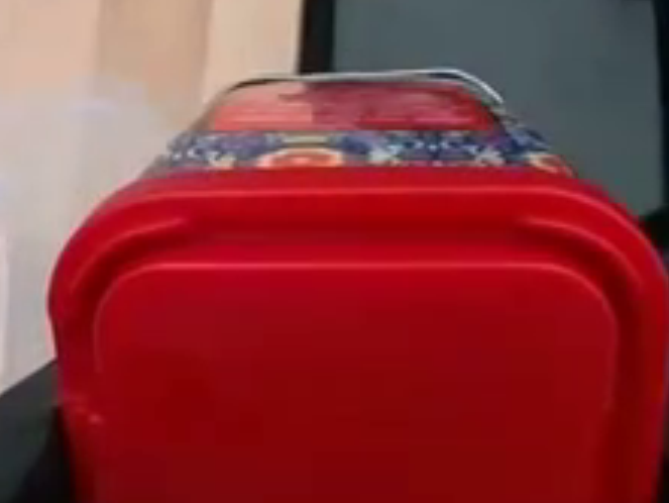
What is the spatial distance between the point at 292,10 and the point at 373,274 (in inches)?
14.23

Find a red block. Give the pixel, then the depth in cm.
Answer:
[358, 440], 7.2 cm

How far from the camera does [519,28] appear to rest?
76.18 inches

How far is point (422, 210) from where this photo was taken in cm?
6.8

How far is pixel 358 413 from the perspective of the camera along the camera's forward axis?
7.1 centimetres

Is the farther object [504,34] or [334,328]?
[504,34]

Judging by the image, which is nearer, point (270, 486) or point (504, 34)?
point (270, 486)

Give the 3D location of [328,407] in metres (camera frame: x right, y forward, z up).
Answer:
(-0.001, 0.071, -0.011)

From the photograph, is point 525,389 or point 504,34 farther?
point 504,34

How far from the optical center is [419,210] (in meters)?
0.068

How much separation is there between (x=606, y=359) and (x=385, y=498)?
0.73 inches

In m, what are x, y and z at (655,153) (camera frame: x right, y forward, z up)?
(0.673, 2.166, 0.211)

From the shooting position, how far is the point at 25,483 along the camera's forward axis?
0.070 meters

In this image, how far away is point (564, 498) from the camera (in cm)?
7.3

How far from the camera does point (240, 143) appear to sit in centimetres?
8.5

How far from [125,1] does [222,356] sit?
312mm

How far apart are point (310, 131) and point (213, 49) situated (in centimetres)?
30.2

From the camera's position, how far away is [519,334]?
69 mm
